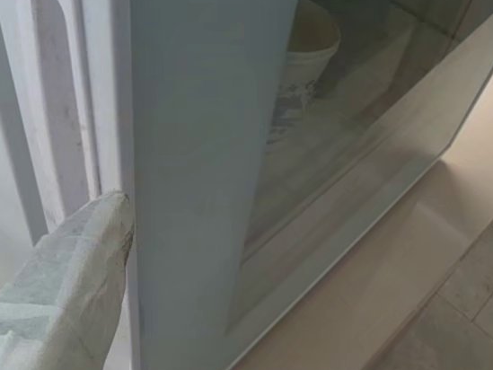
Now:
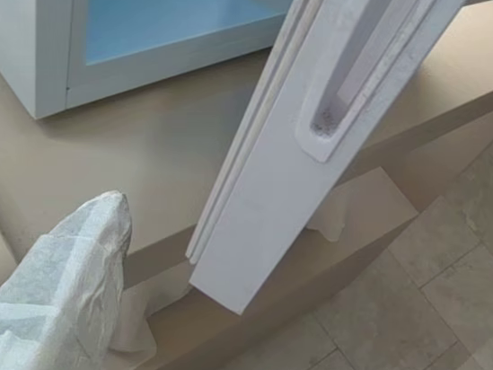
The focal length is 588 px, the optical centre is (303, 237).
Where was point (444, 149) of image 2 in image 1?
hidden
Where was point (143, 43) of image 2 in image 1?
hidden
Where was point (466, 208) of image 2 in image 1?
out of view
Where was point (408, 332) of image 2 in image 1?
out of view
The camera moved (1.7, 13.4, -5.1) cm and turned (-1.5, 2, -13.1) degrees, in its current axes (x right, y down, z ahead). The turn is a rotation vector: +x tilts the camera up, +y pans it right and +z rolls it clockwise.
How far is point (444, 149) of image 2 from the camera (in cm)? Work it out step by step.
In image 1: hidden, so can't triangulate
Depth by eye: about 110.0 cm
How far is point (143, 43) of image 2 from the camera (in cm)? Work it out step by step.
In image 1: hidden, so can't triangulate
Depth by eye: about 41.3 cm
